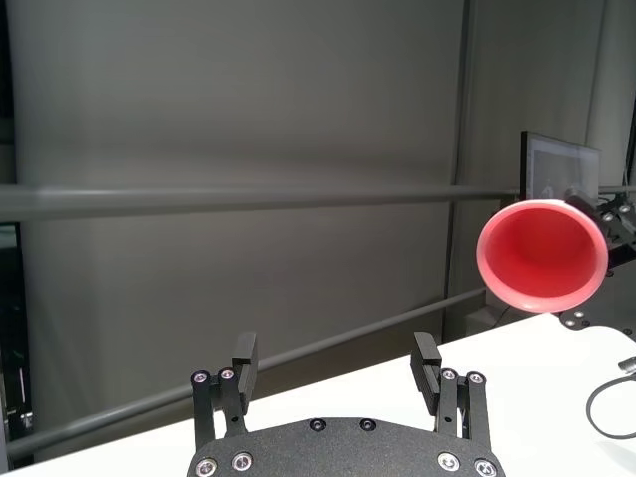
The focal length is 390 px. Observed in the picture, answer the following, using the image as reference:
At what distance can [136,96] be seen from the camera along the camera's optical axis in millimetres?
749

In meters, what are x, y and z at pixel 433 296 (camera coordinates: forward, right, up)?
(1.508, 0.444, -0.223)

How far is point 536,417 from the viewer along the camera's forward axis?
0.456 meters

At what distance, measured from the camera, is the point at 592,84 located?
2.291 metres

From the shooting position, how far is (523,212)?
9.41 inches

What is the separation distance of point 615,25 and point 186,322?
3002 mm

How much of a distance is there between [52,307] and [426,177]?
1.152 metres

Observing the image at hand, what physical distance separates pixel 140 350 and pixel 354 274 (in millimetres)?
634

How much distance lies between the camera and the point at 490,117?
63.10 inches

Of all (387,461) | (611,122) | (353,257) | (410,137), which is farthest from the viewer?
(611,122)

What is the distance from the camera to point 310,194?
77.7 cm

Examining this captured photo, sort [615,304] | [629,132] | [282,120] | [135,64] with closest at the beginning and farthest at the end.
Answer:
[615,304]
[135,64]
[282,120]
[629,132]

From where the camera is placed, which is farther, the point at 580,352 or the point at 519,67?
the point at 519,67

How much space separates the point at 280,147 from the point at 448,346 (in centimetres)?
60.8

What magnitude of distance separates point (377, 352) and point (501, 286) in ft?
3.694

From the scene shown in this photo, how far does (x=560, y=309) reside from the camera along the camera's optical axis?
0.230 m

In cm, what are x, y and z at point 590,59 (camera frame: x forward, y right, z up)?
(222.4, 155.5, 102.2)

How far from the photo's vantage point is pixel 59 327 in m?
0.717

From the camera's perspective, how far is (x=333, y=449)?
101 mm

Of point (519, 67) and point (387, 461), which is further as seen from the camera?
point (519, 67)

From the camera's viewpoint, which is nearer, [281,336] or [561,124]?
[281,336]

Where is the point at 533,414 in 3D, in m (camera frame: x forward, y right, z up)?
(0.463, 0.255, -0.208)

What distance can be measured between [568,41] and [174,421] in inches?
95.58
